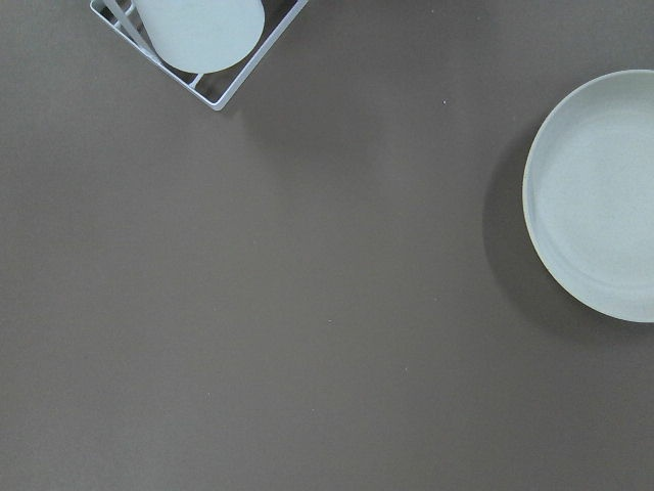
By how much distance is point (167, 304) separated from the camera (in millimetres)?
380

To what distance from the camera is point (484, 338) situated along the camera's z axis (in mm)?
385

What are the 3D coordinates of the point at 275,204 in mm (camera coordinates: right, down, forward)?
(-42, -36, 386)

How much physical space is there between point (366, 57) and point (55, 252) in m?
0.30

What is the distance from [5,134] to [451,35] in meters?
0.37

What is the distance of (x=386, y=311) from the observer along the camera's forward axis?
384 mm

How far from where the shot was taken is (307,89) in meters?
0.39

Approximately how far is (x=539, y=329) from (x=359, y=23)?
0.29m

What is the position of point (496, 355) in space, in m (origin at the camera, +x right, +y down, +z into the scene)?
(0.136, 0.087, 0.385)

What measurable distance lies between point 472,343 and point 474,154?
0.506ft

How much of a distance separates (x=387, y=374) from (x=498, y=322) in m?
0.10

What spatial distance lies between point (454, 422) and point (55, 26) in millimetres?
458

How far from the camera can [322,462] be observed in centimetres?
37.7

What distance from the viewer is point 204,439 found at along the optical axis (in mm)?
376

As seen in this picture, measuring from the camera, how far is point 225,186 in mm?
386

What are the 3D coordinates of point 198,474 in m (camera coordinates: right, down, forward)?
(-0.101, 0.178, 0.374)

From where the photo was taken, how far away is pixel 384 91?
0.39 meters

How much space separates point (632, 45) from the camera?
0.40 meters

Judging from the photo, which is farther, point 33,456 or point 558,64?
point 558,64
